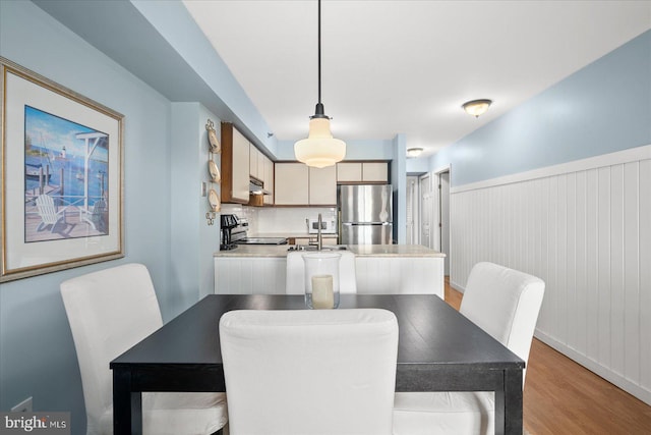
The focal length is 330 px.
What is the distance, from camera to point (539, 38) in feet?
7.19

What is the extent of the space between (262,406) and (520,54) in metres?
2.80

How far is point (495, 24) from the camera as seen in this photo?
204 cm

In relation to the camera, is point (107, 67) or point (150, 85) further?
point (150, 85)

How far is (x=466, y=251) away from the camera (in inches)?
190

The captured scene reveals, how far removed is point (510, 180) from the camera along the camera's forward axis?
3.62 metres

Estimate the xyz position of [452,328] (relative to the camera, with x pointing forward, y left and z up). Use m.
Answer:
(1.30, -0.50, -0.44)

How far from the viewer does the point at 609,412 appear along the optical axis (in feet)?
6.50

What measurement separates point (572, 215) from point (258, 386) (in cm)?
295

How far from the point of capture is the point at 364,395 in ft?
2.66

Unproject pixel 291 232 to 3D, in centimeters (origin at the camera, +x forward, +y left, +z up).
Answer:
(560, 58, -26)

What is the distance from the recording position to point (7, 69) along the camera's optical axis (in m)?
1.25

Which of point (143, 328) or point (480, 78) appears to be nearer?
point (143, 328)

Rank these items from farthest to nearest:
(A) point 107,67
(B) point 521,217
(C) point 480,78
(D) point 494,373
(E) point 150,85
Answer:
(B) point 521,217 > (C) point 480,78 > (E) point 150,85 > (A) point 107,67 > (D) point 494,373

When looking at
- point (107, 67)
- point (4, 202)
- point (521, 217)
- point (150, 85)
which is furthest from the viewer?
point (521, 217)

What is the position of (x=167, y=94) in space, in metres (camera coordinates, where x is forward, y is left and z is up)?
(2.41, 1.16, 0.90)

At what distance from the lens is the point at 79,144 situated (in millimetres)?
1631

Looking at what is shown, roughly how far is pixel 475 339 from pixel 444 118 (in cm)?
342

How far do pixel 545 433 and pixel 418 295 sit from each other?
3.21 ft

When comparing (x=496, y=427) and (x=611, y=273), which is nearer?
(x=496, y=427)

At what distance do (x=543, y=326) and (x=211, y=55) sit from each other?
3.70 metres

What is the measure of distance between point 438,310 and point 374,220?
3352 millimetres

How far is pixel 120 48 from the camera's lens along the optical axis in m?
1.74
